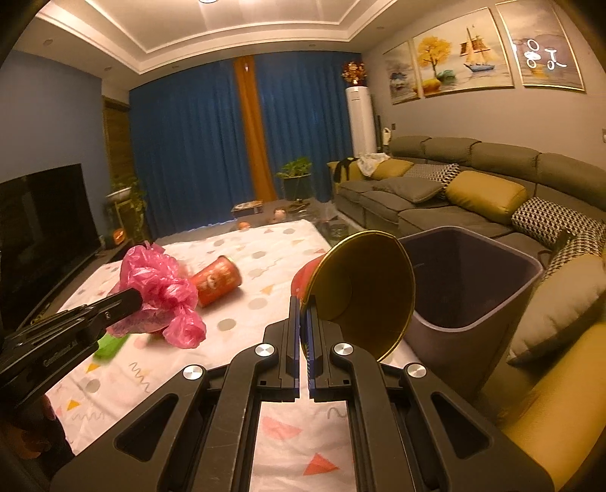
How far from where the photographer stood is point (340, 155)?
10.920ft

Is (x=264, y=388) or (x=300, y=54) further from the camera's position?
(x=300, y=54)

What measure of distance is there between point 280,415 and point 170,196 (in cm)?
350.8

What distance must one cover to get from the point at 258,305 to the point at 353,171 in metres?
2.652

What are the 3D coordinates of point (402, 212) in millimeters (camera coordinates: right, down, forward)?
(706, -245, 1524)

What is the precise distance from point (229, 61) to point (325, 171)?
227.2 centimetres

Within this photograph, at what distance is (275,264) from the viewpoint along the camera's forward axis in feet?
1.582

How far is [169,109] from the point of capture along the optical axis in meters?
2.548

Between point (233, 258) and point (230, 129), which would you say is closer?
point (233, 258)

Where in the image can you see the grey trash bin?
(504, 303)

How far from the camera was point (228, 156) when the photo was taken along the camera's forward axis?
118.30 inches

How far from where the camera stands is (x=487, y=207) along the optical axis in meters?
1.153

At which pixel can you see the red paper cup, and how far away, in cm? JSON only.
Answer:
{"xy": [364, 288], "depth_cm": 15.6}

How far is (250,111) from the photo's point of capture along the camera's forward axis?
2841 millimetres

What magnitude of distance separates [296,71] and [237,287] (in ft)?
11.632

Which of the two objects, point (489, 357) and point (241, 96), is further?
point (241, 96)

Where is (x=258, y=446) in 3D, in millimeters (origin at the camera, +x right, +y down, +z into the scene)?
(-39, 181, 153)

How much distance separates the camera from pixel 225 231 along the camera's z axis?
2843 millimetres

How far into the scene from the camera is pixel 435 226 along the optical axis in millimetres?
1214
